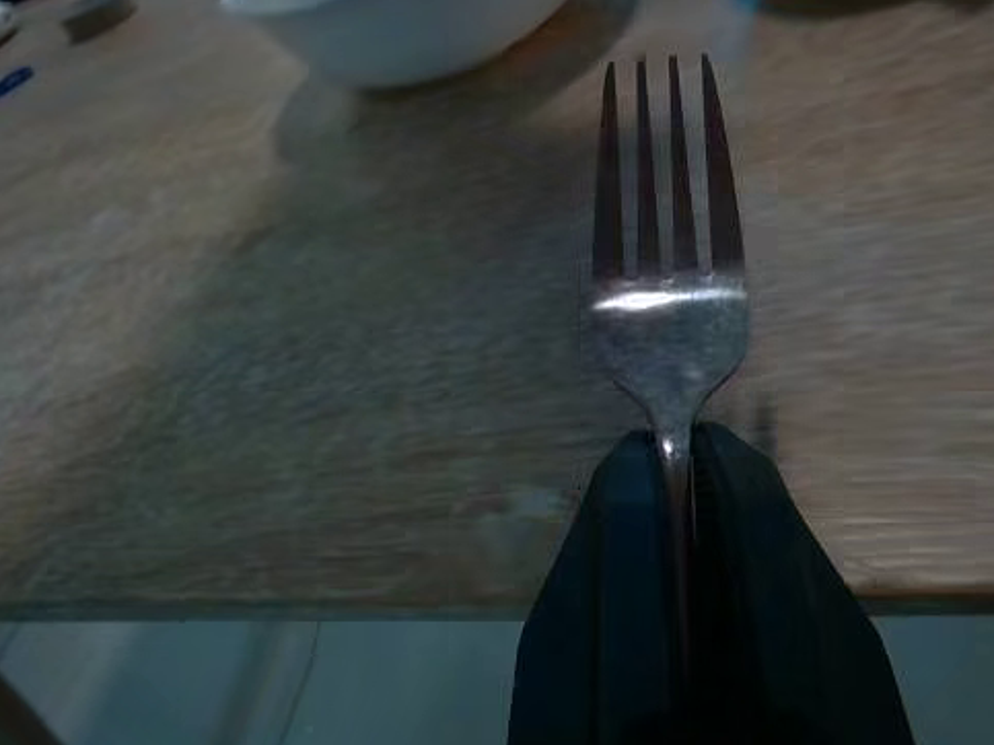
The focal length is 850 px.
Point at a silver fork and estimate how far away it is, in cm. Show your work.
Position in the image: (669, 322)
Endpoints: (610, 372), (740, 362)
Size in the image = √((740 − 610)² + (372 − 362)²) = 130 px
True size ≈ 1.7 cm
Depth = focal length × true size / size in the image = 850 × 1.7 / 130 = 11.1 cm
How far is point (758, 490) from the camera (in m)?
0.086
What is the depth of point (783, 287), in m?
0.189
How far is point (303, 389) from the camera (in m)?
0.222
